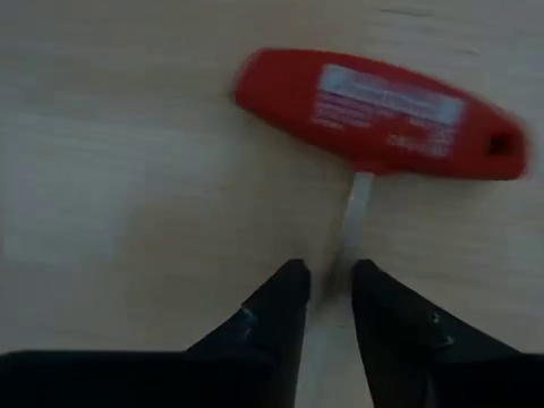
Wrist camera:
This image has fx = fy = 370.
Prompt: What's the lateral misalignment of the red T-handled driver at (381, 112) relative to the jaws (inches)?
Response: 0.4 in to the right.

